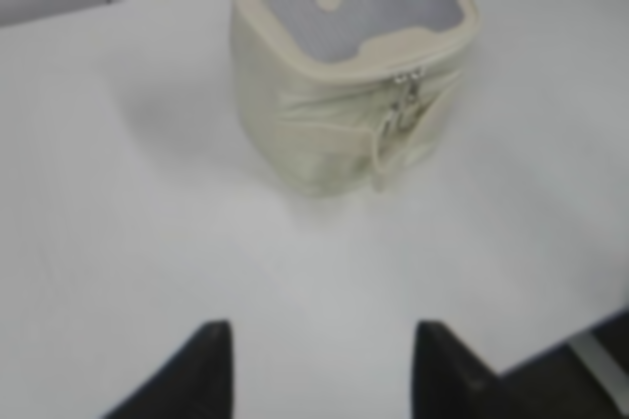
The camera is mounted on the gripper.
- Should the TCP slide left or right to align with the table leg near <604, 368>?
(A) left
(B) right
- (B)
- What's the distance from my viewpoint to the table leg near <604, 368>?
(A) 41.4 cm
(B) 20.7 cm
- (A)
